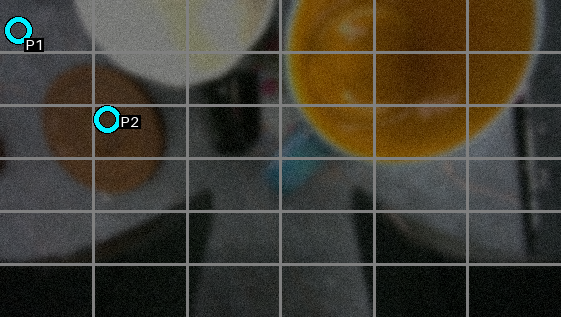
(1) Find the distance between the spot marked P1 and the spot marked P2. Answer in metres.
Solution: 0.103 m
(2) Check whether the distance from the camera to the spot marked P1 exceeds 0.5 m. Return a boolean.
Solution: False
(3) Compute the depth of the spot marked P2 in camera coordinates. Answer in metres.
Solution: 0.241 m
